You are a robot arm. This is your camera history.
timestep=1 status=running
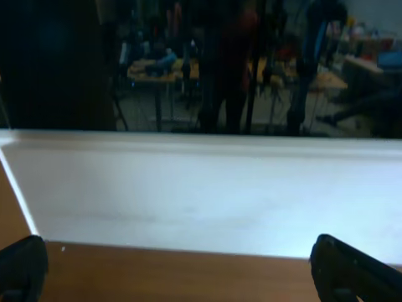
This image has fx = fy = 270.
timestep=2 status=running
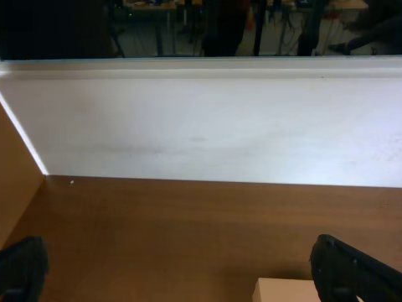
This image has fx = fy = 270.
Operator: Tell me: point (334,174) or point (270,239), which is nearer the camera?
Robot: Point (270,239).
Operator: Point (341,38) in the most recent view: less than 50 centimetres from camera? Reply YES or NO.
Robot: NO.
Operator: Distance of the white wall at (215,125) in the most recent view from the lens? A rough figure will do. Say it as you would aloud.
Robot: Seventy-four centimetres.
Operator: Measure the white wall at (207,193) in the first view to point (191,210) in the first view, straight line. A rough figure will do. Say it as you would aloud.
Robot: Eight centimetres.
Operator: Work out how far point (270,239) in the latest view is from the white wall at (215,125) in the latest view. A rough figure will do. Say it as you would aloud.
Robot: Thirty-three centimetres.
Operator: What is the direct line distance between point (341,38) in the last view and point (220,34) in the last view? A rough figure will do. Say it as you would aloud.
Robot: Twenty-seven centimetres.
